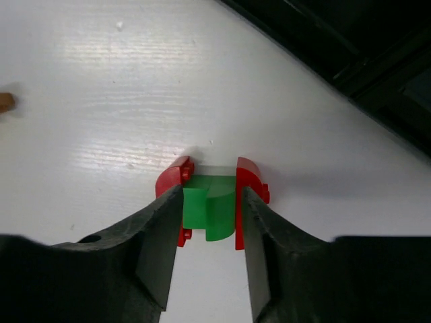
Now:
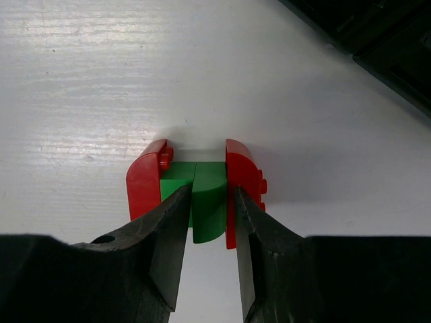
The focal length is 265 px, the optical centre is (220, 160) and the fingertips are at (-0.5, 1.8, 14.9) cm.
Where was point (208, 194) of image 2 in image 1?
[219, 200]
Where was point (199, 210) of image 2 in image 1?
[211, 213]
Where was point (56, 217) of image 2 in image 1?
[99, 212]
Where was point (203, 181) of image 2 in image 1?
[216, 190]
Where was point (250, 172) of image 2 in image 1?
[255, 185]
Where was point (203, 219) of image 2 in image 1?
[214, 221]
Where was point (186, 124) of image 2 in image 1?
[208, 144]
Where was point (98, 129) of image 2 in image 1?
[140, 143]
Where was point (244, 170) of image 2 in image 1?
[250, 183]
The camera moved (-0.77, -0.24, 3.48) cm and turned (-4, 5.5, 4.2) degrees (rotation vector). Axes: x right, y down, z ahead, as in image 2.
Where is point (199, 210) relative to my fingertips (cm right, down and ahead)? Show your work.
In image 1: (211, 213)
Lens distortion: small
Without the rotation = (211, 213) rotated by (4, -5.5, -4.2) degrees = (189, 196)
Disparity in y = 196 − 210 = -14 px
Pixels from centre = 196 − 160 = 36 px
Depth = (focal length × move down − pixels from centre × move ahead) ÷ disparity = (265 × (-0.24) − 36 × 3.48) ÷ (-14) = (-63.6 − 125.28) ÷ (-14) = -188.88 ÷ (-14) = 13.5 cm
Right of the camera = (x − centre x) × depth ÷ focal length = (199 − 220) × 13.5 ÷ 265 = -1.1 cm
Down from the camera = (y − centre y) × depth ÷ focal length = (210 − 160) × 13.5 ÷ 265 = 2.5 cm
Offset = (right, down, depth) − fingertips = (-1.1, 2.5, 13.5) − (-0.5, 1.8, 14.9) = (-0.6, 0.7, -1.4) cm
Between the fingers? yes
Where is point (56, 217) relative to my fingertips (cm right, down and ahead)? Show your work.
In image 1: (99, 212)
Lens distortion: small
Without the rotation = (99, 212) rotated by (4, -5.5, -4.2) degrees = (72, 205)
Disparity in x = 72 − 56 = 16 px
Pixels from centre = 72 − 220 = -148 px
Depth = (focal length × move right − pixels from centre × move ahead) ÷ disparity = (265 × (-0.77) − (-148) × 3.48) ÷ 16 = (-204.05 − (-515.04)) ÷ 16 = 310.99 ÷ 16 = 19.4 cm
Right of the camera ≈ -12.2 cm
Down from the camera ≈ 4.2 cm
Offset = (right, down, depth) − fingertips = (-12.2, 4.2, 19.4) − (-0.5, 1.8, 14.9) = (-11.7, 2.4, 4.5) cm
Between the fingers? no
